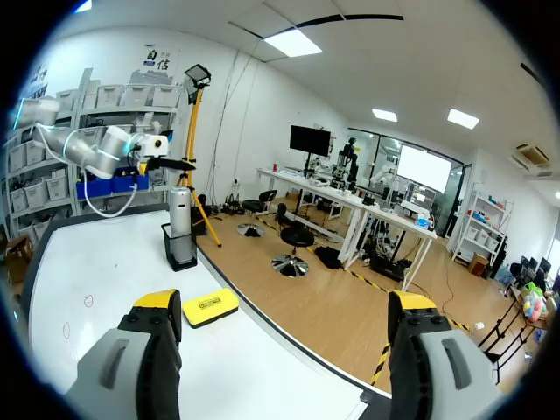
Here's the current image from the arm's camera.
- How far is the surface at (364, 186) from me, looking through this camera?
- 313 centimeters
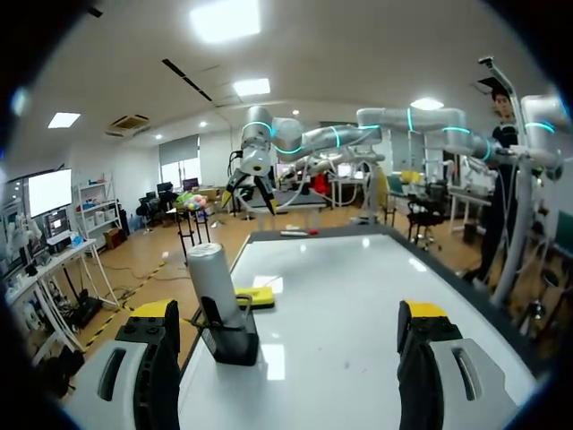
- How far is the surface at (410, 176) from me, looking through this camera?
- 406 centimeters
